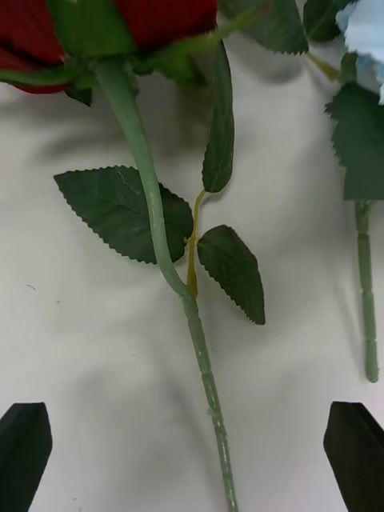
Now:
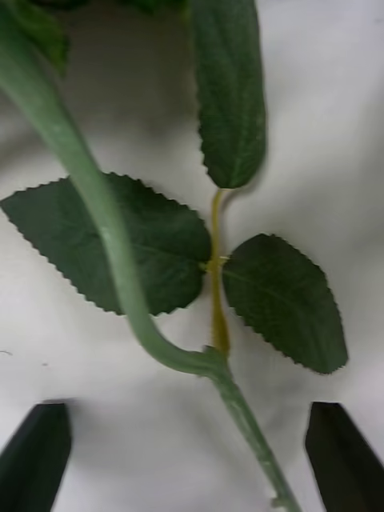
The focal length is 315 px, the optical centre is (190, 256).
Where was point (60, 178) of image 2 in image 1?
[101, 168]
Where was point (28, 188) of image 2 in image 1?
[76, 170]
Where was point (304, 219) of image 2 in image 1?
[249, 224]
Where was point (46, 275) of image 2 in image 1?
[74, 234]
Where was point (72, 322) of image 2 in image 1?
[85, 271]
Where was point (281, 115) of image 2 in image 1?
[242, 157]
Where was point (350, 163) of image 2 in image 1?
[279, 194]
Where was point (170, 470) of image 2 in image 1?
[134, 400]
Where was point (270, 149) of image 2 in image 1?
[234, 176]
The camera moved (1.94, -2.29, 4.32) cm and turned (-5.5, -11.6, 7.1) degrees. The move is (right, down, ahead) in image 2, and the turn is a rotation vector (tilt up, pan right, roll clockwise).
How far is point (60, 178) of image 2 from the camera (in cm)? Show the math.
Match in image 1: (101, 168)
Lens distortion: small
Corrected for the turn = (101, 168) rotated by (5.5, 11.6, -7.1) degrees = (153, 146)
Shift in x = 153 − 60 = 93 px
Pixels from centre = 153 − 190 = -37 px
Depth = (focal length × move right − pixels from centre × move ahead) / shift = (315 × 1.94 − (-37) × 4.32) / 93 = (611.1 − (-159.84)) / 93 = 770.94 / 93 = 8.3 cm
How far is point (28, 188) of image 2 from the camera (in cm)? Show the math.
Match in image 1: (76, 170)
Lens distortion: small
Corrected for the turn = (76, 170) rotated by (5.5, 11.6, -7.1) degrees = (131, 153)
Shift in x = 131 − 28 = 103 px
Pixels from centre = 131 − 190 = -59 px
Depth = (focal length × move right − pixels from centre × move ahead) / shift = (315 × 1.94 − (-59) × 4.32) / 103 = (611.1 − (-254.88)) / 103 = 865.98 / 103 = 8.4 cm
